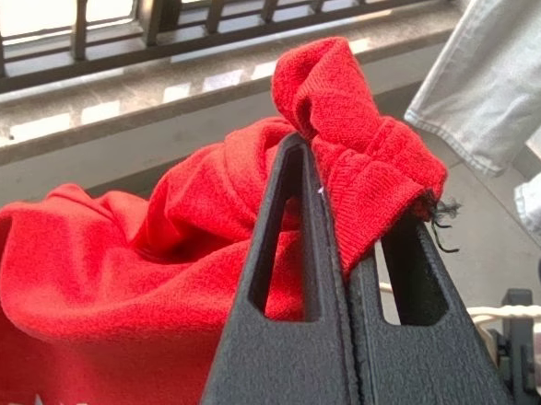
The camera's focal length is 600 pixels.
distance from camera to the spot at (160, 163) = 48.3 inches
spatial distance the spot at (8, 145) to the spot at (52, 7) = 8.8 inches
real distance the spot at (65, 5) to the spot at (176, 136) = 13.4 inches
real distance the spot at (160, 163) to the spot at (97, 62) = 11.5 inches
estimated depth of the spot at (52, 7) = 35.6 inches
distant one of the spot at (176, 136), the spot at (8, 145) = The spot at (176, 136)
